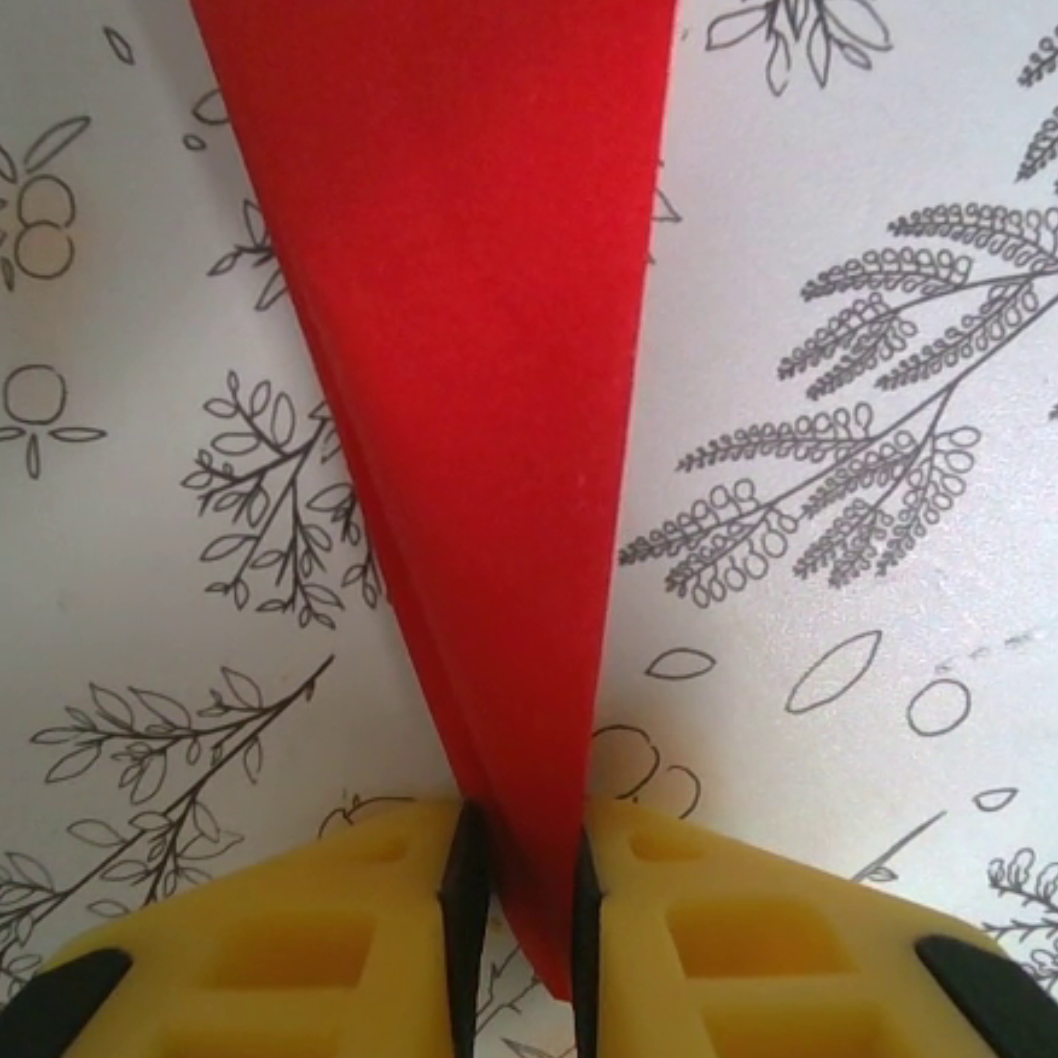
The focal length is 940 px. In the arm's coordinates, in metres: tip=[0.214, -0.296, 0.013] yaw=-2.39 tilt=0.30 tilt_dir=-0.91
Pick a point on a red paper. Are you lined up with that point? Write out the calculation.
Red paper: pixel (443, 88)
Spot straight below the gripper: (521, 843)
Gap right in the image: about -0.005 m
Gap up in the image: about 0.069 m
Image right, in the arm's axes = (cos(yaw), sin(yaw)) = (cos(-2.39), sin(-2.39)) = (-0.731, -0.683)
Image up, in the arm's axes = (-sin(yaw), cos(yaw)) = (0.683, -0.731)
Move = gap right * image right + gap up * image up = -0.005 * (-0.731, -0.683) + 0.069 * (0.683, -0.731) = (0.051, -0.047) m
Target = tip + move = (0.214, -0.296) + (0.051, -0.047) = (0.265, -0.343) m
Length of the move = sqrt(0.051^2 + (-0.047)^2) = 0.069 m
Lined up (within 0.02 m)? 0.069 >= 0.02, so no
